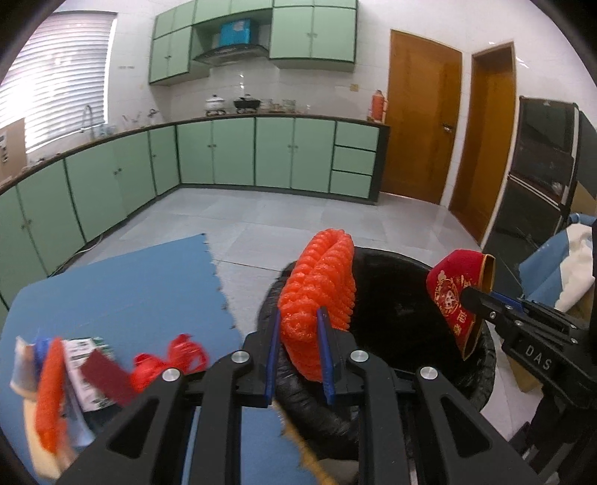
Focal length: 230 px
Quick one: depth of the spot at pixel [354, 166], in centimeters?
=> 188.1 cm from the camera.
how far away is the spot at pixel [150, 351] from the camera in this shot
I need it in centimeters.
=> Depth: 22.1 cm.
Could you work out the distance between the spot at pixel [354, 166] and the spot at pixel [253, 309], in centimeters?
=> About 153.0 cm.
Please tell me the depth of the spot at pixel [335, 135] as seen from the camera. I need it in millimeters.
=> Depth: 1757 mm.
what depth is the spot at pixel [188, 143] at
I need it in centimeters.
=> Approximately 198.4 cm.
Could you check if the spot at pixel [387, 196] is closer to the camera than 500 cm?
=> yes
